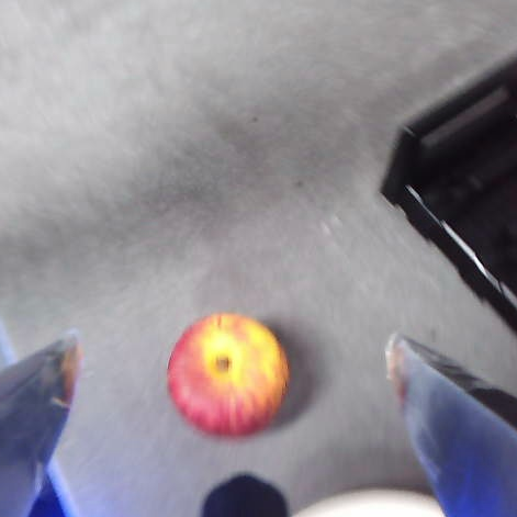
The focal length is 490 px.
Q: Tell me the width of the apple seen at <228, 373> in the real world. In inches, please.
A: The real-world width of the apple seen at <228, 373> is close to 2.7 inches.
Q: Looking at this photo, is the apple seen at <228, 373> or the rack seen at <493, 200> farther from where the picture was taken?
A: Of the apple seen at <228, 373> and the rack seen at <493, 200>, the one sitting further away is the rack.
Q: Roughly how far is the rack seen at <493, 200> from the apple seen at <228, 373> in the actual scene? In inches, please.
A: The rack seen at <493, 200> and the apple seen at <228, 373> sit about 8.6 inches from each other.
